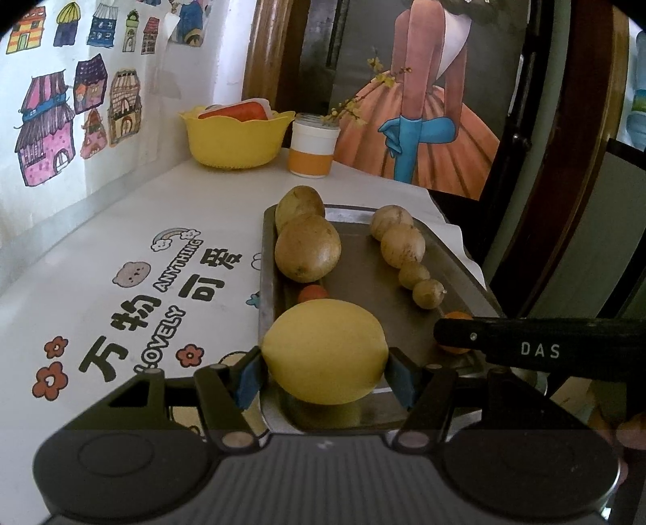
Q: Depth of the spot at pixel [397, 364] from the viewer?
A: 4.8 inches.
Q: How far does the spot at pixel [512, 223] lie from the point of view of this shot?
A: 37.4 inches.
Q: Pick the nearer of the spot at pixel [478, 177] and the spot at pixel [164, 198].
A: The spot at pixel [164, 198].
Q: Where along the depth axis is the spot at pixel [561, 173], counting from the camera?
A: 26.5 inches.
